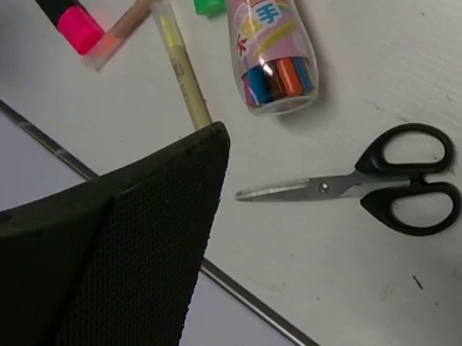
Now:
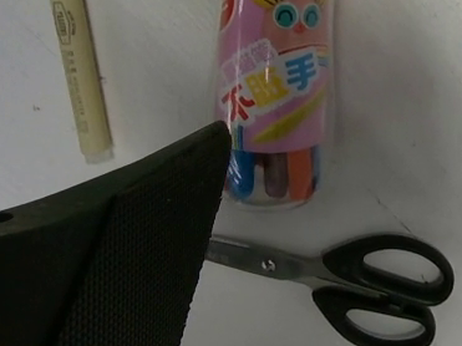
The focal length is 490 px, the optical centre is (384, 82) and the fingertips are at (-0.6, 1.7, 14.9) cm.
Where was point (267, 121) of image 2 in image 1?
[255, 45]
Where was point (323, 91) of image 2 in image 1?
[290, 26]
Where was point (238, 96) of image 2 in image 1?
[240, 41]
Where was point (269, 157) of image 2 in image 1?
[266, 70]
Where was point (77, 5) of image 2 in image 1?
[183, 59]
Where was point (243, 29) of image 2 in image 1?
[233, 4]
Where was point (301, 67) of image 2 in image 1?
[267, 11]
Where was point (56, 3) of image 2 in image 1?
[172, 60]
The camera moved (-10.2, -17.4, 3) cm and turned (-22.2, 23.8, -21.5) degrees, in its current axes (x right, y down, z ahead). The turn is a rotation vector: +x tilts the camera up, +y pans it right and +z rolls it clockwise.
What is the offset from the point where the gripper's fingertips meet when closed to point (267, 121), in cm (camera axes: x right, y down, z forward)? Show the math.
In image 1: (255, 45)
Lens distortion: small
Corrected for the turn = (255, 45) rotated by (22.2, -23.8, 21.5) degrees = (32, -314)
Shift in y = -314 - 121 = -435 px
Pixels from centre = -314 - 82 = -396 px
Depth = (focal length * move down - pixels from centre * move ahead) / shift = (490 * (-17.4) - (-396) * 3) / (-435) = (-8526 - (-1188)) / (-435) = -7338 / (-435) = 16.9 cm
Right of the camera = (x - centre x) * depth / focal length = (267 - 384) * 16.9 / 490 = -4.0 cm
Down from the camera = (y - centre y) * depth / focal length = (121 - 82) * 16.9 / 490 = 1.3 cm
From the fingertips = (right, down, depth) - fingertips = (-4.0, 1.3, 16.9) - (-0.6, 1.7, 14.9) = (-3.4, -0.4, 2.0) cm
Between the fingers? maybe
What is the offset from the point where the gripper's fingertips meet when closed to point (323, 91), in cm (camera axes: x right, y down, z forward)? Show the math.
In image 1: (290, 26)
Lens distortion: small
Corrected for the turn = (290, 26) rotated by (22.2, -23.8, 21.5) degrees = (95, -312)
Shift in y = -312 - 91 = -403 px
Pixels from centre = -312 - 82 = -394 px
Depth = (focal length * move down - pixels from centre * move ahead) / shift = (490 * (-17.4) - (-394) * 3) / (-403) = (-8526 - (-1182)) / (-403) = -7344 / (-403) = 18.2 cm
Right of the camera = (x - centre x) * depth / focal length = (323 - 384) * 18.2 / 490 = -2.3 cm
Down from the camera = (y - centre y) * depth / focal length = (91 - 82) * 18.2 / 490 = 0.3 cm
From the fingertips = (right, down, depth) - fingertips = (-2.3, 0.3, 18.2) - (-0.6, 1.7, 14.9) = (-1.7, -1.4, 3.3) cm
Between the fingers? no
